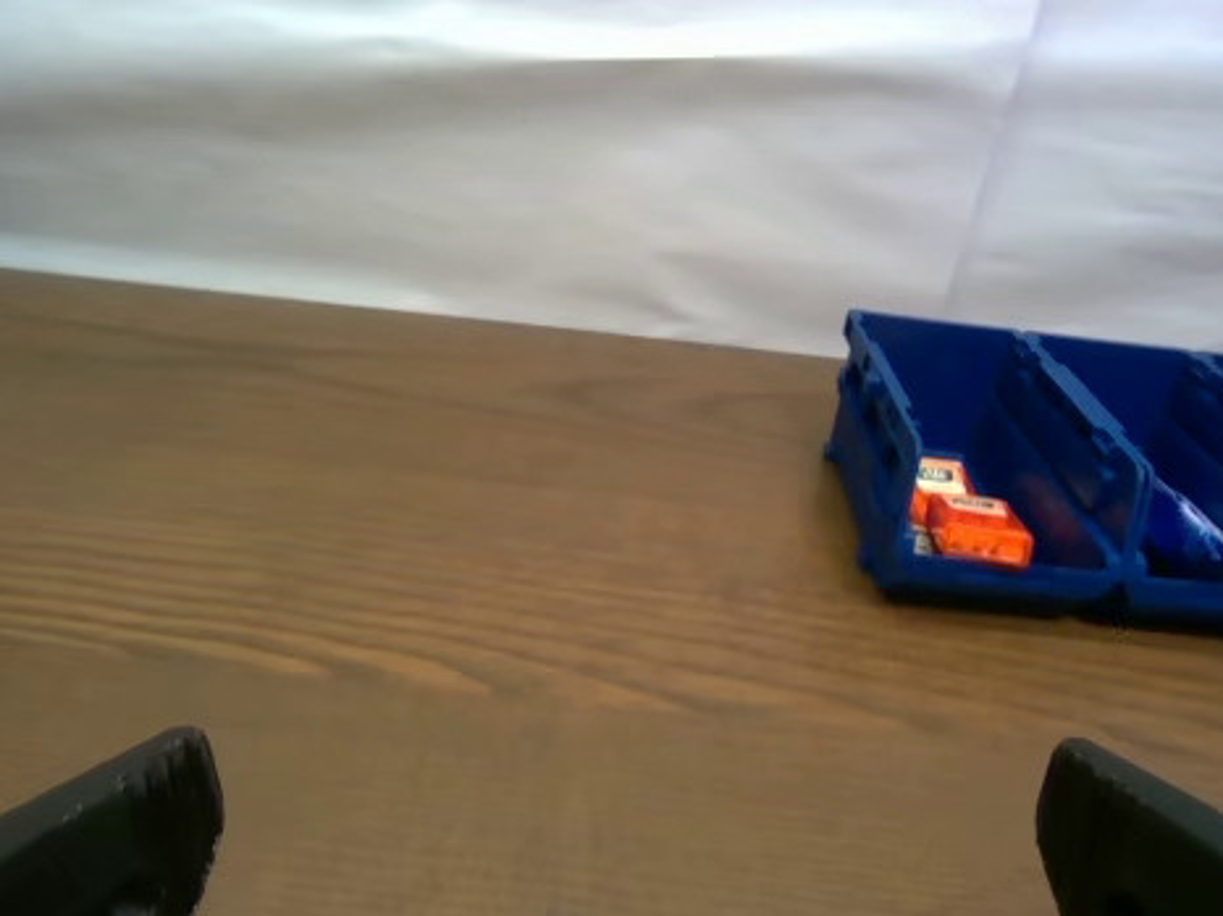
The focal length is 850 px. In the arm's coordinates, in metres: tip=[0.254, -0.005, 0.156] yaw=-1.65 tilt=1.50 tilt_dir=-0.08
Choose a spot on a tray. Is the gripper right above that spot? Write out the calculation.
Tray: pixel (1024, 395)
Going straight down, the gripper lands: below the image
Error right in the image ~ 0.204 m
Error up in the image ~ 0.351 m
Image right, in the arm's axes = (cos(yaw), sin(yaw)) = (cos(-1.65), sin(-1.65)) = (-0.079, -0.997)
Image up, in the arm's axes = (-sin(yaw), cos(yaw)) = (0.997, -0.079)
Move = error right * image right + error up * image up = 0.204 * (-0.079, -0.997) + 0.351 * (0.997, -0.079) = (0.334, -0.231) m
New position = tip + move = (0.254, -0.005) + (0.334, -0.231) = (0.588, -0.236) m
Length of the move = sqrt(0.334**2 + (-0.231)**2) = 0.406 m
Lined up (within 0.02 m)? 0.406 >= 0.02, so no
